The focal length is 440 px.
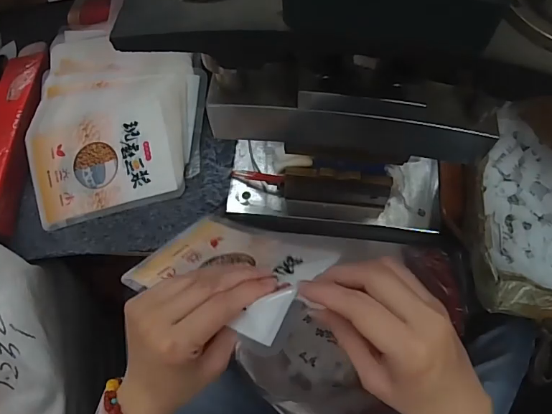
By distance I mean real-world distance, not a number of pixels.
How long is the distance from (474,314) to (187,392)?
487 millimetres

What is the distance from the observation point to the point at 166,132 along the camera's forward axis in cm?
44.7

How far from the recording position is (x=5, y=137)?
1.420 ft

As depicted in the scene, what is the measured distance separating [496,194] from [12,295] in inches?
19.69

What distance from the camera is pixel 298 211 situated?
45.4cm

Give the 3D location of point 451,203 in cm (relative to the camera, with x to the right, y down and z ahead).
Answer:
(18.3, -0.9, 44.0)

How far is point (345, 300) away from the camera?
238 millimetres

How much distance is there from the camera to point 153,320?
264mm

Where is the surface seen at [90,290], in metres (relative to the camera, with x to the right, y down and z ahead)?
(-0.284, 0.117, 0.624)

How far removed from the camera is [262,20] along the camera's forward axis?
7.40 inches

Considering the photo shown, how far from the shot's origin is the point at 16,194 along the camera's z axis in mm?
435

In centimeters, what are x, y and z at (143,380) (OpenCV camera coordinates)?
(-9.0, 11.4, 27.1)

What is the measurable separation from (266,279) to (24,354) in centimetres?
28.1

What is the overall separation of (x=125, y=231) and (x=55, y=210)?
3.44 inches

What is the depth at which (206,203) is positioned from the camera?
17.72 inches

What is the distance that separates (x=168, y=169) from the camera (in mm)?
447
